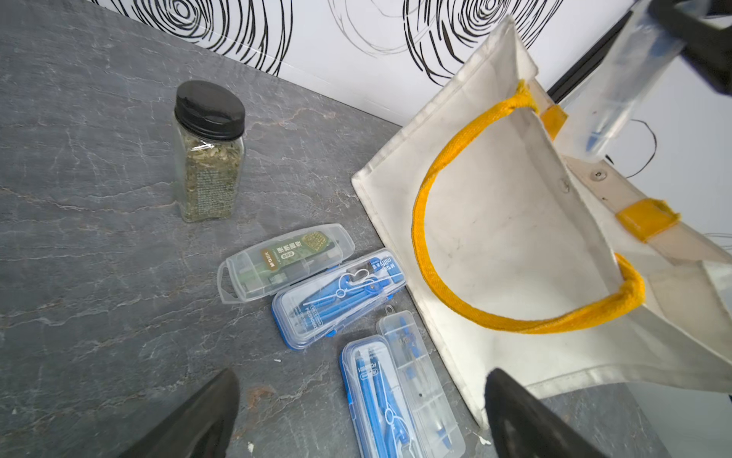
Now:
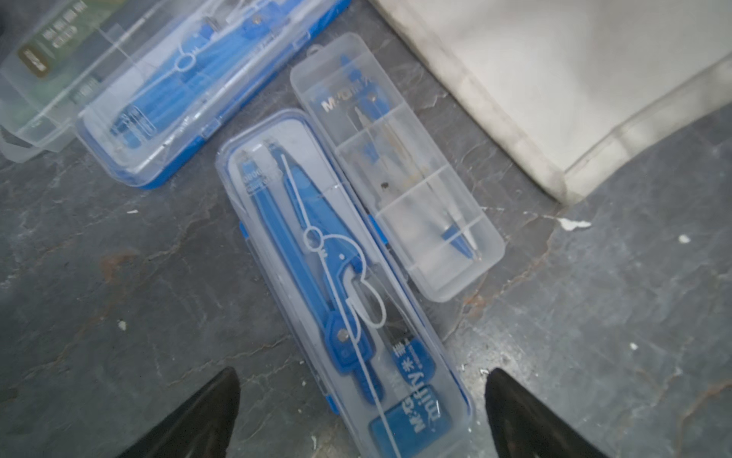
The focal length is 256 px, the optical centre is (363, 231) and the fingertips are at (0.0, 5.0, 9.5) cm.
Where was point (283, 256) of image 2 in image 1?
[371, 422]
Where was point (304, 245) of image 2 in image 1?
[384, 419]
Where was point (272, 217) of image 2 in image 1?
[370, 396]
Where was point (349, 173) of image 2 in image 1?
[402, 381]
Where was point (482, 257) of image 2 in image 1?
[453, 450]
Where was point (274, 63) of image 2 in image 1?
[373, 308]
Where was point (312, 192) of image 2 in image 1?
[388, 387]
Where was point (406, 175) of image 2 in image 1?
[425, 392]
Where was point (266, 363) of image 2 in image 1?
out of view
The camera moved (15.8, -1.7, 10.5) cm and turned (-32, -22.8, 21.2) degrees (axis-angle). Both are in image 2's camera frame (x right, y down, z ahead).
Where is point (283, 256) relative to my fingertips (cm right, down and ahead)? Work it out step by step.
Same point in image 1: (371, 422)
Lens distortion: small
Corrected for the turn = (371, 422) rotated by (32, 22.8, -21.2) degrees = (508, 232)
Disparity in x = 508 - 283 = 225 px
Pixels from centre = 508 - 363 = 145 px
Depth = (focal length * move right - pixels from centre * move ahead) / disparity = (256 * 15.8 - 145 * 10.5) / 225 = (4044.8 - 1522.5) / 225 = 2522.3 / 225 = 11.2 cm
Right of the camera = (x - centre x) * depth / focal length = (283 - 363) * 11.2 / 256 = -3.5 cm
Down from the camera = (y - centre y) * depth / focal length = (256 - 231) * 11.2 / 256 = 1.1 cm
From the fingertips = (right, down, depth) - fingertips = (-3.5, 1.1, 11.2) - (0.0, 5.0, 9.5) = (-3.5, -3.9, 1.7) cm
Would closing now pinch that exact spot? no
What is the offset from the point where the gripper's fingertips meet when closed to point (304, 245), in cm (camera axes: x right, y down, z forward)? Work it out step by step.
Same point in image 1: (384, 419)
Lens distortion: small
Corrected for the turn = (384, 419) rotated by (32, 22.8, -21.2) degrees = (521, 227)
Disparity in x = 521 - 304 = 217 px
Pixels from centre = 521 - 363 = 158 px
Depth = (focal length * move right - pixels from centre * move ahead) / disparity = (256 * 15.8 - 158 * 10.5) / 217 = (4044.8 - 1659) / 217 = 2385.8 / 217 = 11.0 cm
Right of the camera = (x - centre x) * depth / focal length = (304 - 363) * 11.0 / 256 = -2.5 cm
Down from the camera = (y - centre y) * depth / focal length = (245 - 231) * 11.0 / 256 = 0.6 cm
From the fingertips = (right, down, depth) - fingertips = (-2.5, 0.6, 11.0) - (0.0, 5.0, 9.5) = (-2.5, -4.4, 1.5) cm
Would closing now pinch that exact spot? no
